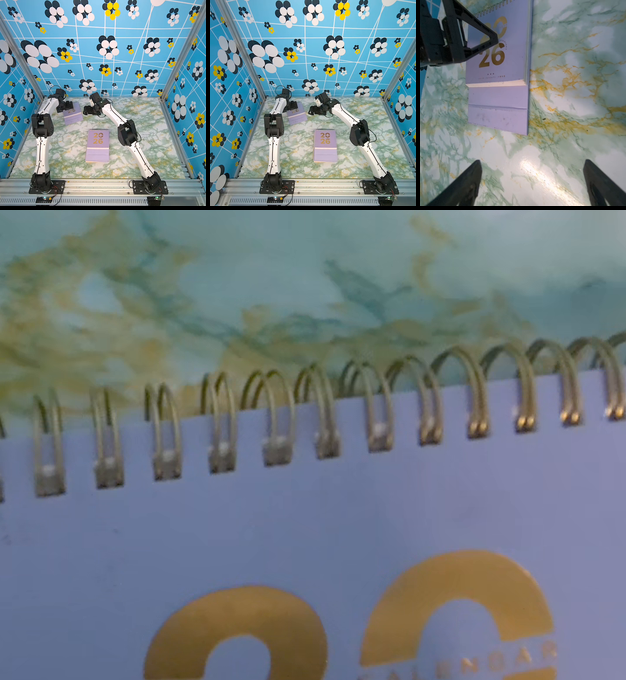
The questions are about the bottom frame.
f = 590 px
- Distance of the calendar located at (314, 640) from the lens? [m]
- 0.100 meters
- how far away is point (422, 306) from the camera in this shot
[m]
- 0.113 meters
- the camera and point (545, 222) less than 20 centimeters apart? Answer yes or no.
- yes
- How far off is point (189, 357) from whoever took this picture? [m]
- 0.097 meters
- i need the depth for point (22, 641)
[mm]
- 81 millimeters
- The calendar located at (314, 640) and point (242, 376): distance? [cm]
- 4.3 centimeters
